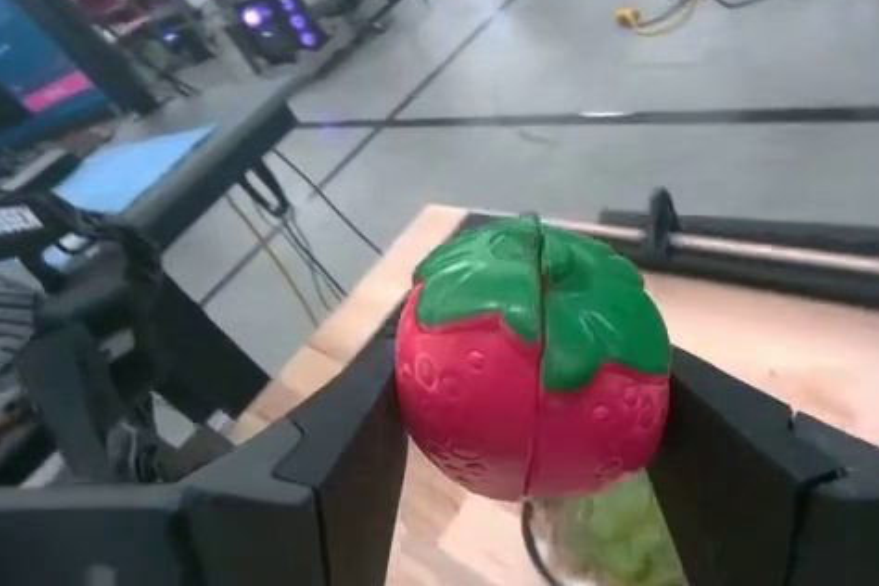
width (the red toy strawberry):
0.038 m
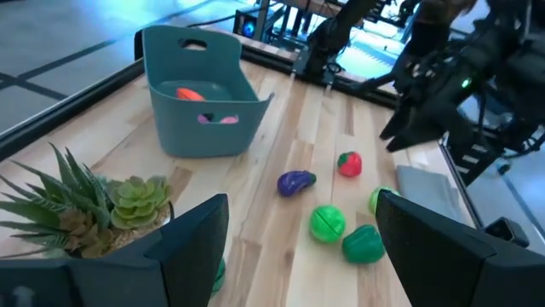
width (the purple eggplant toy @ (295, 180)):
0.035 m
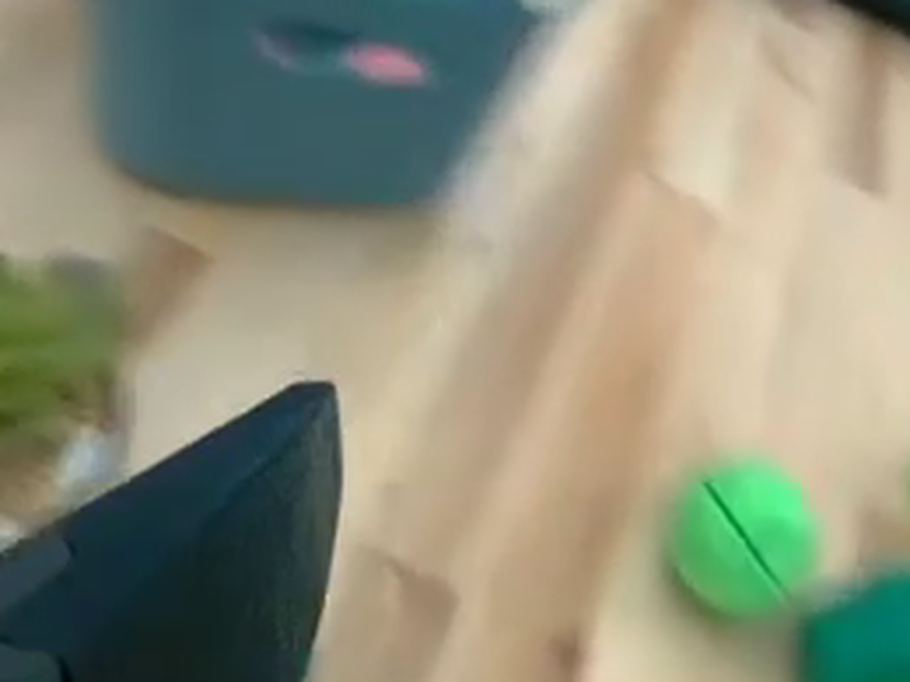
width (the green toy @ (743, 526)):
0.050 m
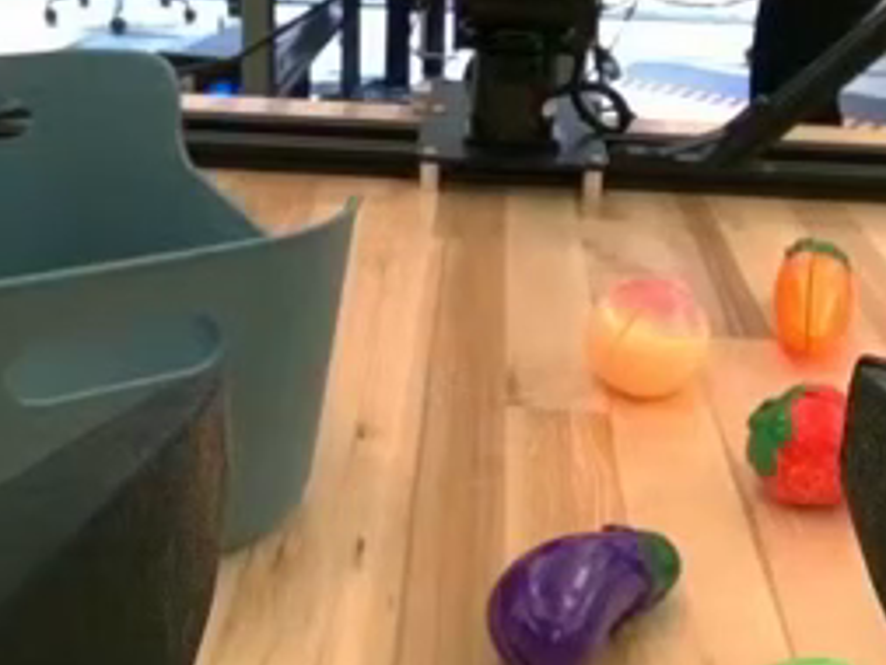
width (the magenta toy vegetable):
0.032 m
